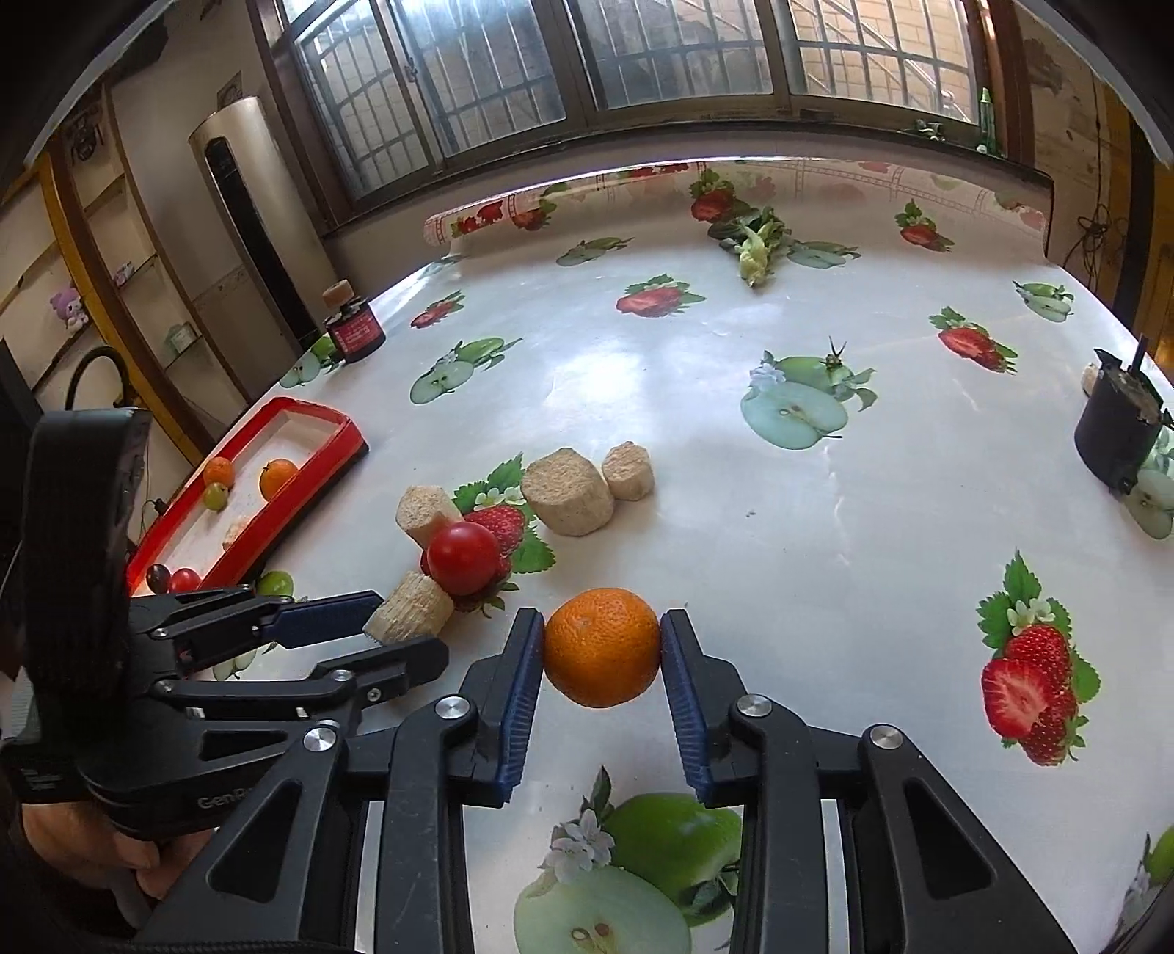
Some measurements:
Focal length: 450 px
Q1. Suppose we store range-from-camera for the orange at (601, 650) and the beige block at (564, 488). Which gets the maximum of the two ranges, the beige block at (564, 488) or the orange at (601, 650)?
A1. the beige block

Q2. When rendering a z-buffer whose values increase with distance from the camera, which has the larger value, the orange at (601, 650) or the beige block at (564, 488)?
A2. the beige block

